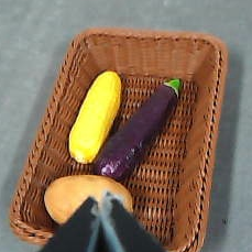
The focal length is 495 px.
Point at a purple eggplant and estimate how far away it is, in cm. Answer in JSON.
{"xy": [137, 131], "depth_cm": 54.4}
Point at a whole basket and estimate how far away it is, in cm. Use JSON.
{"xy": [201, 124], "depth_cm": 53.3}
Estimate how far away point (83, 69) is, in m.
0.612
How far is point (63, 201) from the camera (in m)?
0.483
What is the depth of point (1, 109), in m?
0.648
